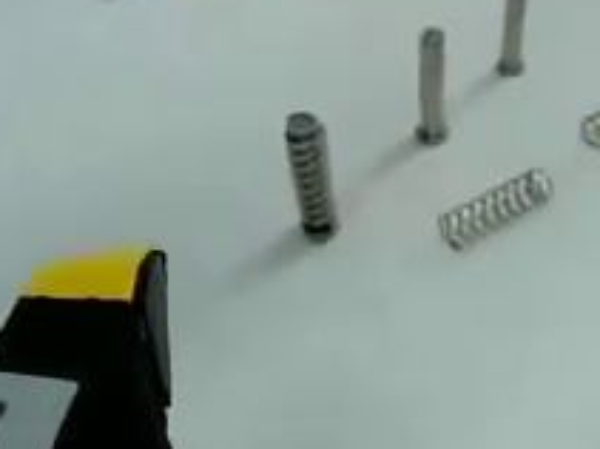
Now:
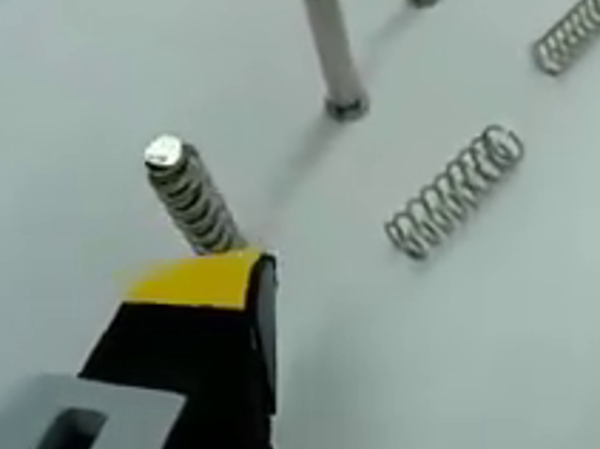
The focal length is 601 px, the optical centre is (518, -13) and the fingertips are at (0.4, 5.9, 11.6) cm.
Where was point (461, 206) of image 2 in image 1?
[498, 219]
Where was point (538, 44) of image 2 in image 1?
[588, 120]
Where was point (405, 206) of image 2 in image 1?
[457, 207]
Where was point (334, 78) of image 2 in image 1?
[427, 112]
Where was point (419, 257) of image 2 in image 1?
[459, 248]
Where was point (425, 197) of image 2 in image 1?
[473, 205]
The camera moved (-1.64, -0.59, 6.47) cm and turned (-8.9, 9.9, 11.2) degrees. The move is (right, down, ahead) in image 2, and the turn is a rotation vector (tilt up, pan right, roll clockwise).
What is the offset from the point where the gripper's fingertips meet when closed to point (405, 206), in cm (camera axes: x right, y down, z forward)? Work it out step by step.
Match in image 1: (457, 207)
Lens distortion: large, but it has little effect on this depth
Corrected for the turn = (457, 207) rotated by (8.9, -9.9, -11.2) degrees = (390, 128)
Disparity in y = 128 - 206 = -78 px
Pixels from centre = 128 - (-13) = 141 px
Depth = (focal length * move down - pixels from centre * move ahead) / disparity = (601 * (-0.59) - 141 * 6.47) / (-78) = (-354.59 - 912.27) / (-78) = -1266.86 / (-78) = 16.2 cm
Right of the camera ≈ -3.3 cm
Down from the camera ≈ 6.3 cm
Offset = (right, down, depth) - fingertips = (-3.3, 6.3, 16.2) - (0.4, 5.9, 11.6) = (-3.7, 0.4, 4.6) cm
Would closing now pinch that exact spot? no
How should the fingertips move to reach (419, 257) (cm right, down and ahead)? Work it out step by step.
Match in image 1: (459, 248)
Lens distortion: large, but it has little effect on this depth
Corrected for the turn = (459, 248) rotated by (8.9, -9.9, -11.2) degrees = (400, 165)
Disparity in y = 165 - 257 = -92 px
Pixels from centre = 165 - (-13) = 178 px
Depth = (focal length * move down - pixels from centre * move ahead) / disparity = (601 * (-0.59) - 178 * 6.47) / (-92) = (-354.59 - 1151.66) / (-92) = -1506.25 / (-92) = 16.4 cm
Right of the camera ≈ -2.9 cm
Down from the camera ≈ 8.0 cm
Offset = (right, down, depth) - fingertips = (-2.9, 8.0, 16.4) - (0.4, 5.9, 11.6) = (-3.3, 2.1, 4.8) cm
Would closing now pinch that exact spot? no
